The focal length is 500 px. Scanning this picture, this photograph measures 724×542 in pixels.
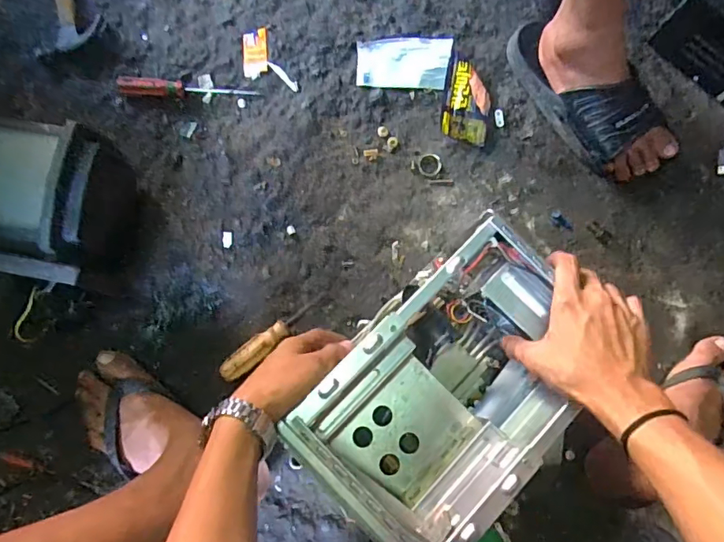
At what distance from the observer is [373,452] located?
0.529 meters

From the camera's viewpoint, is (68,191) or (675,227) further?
(675,227)

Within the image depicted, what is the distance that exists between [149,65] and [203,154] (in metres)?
0.157

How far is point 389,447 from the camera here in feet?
1.746

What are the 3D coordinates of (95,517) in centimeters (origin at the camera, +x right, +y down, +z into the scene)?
(-20.9, 19.4, 39.7)

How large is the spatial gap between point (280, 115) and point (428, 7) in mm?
271

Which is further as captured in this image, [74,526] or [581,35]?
[581,35]

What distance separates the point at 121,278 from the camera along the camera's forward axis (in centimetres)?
63.6

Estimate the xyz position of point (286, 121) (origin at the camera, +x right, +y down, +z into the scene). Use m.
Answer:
(-0.104, -0.207, 0.699)

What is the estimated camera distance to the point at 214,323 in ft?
2.095

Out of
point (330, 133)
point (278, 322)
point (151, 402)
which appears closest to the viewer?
point (151, 402)

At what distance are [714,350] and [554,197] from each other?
268 millimetres

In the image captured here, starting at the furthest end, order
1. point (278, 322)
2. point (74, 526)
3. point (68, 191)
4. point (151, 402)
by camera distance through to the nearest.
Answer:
point (278, 322), point (151, 402), point (68, 191), point (74, 526)

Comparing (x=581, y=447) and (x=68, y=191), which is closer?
(x=68, y=191)

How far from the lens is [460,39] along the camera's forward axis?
28.39 inches

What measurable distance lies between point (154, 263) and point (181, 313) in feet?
0.244

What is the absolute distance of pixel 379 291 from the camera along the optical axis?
0.641 m

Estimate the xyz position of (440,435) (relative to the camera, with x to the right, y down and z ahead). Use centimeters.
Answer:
(8.3, 17.5, 53.6)

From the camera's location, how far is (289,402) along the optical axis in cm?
42.2

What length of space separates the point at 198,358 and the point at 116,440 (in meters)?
0.125

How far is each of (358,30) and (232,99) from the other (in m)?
0.207

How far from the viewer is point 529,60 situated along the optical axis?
2.265ft

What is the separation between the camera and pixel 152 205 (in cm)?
65.9
